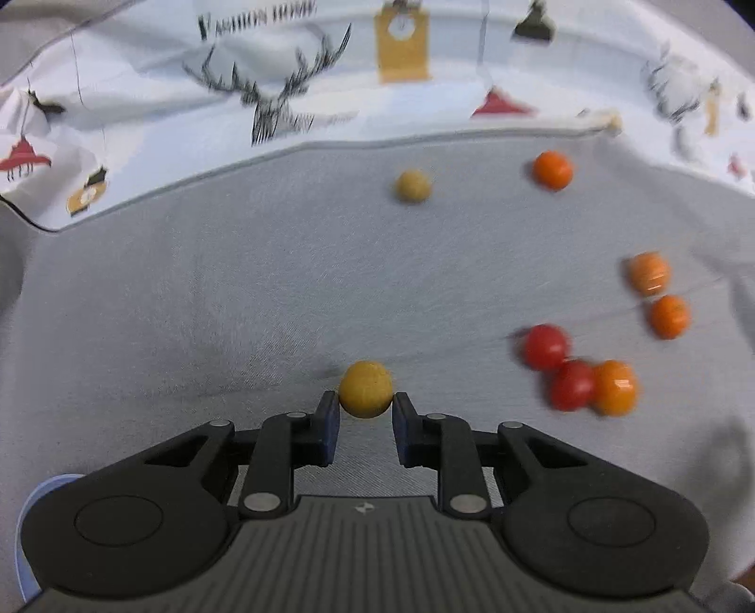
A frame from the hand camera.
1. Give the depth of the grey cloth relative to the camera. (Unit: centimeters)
~23.7 cm.
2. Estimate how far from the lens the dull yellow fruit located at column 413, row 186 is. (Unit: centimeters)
~26.3 cm.
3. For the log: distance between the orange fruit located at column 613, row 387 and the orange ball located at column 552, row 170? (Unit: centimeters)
~20.0 cm.
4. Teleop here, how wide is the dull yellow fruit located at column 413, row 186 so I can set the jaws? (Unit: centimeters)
~3.1 cm.
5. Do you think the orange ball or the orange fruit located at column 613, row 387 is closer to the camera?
The orange fruit.
